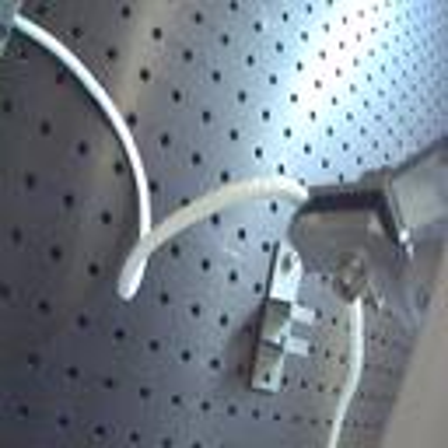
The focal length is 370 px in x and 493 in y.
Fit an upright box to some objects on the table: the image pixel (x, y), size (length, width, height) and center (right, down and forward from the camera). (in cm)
1. metal bracket: [281, 309]; [8.7, 3.2, 2.9]; [4.8, 5.7, 27.6] cm

